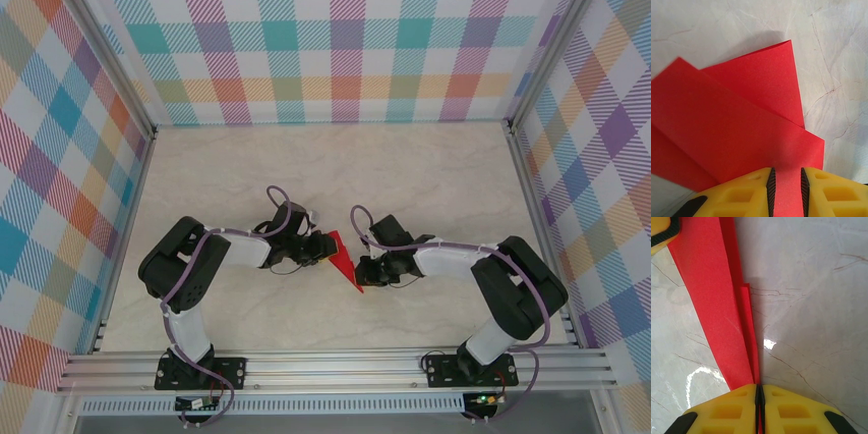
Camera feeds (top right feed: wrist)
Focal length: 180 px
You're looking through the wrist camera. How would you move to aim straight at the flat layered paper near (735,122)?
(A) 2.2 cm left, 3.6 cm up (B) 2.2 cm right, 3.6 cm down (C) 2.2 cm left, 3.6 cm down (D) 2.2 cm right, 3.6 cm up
A
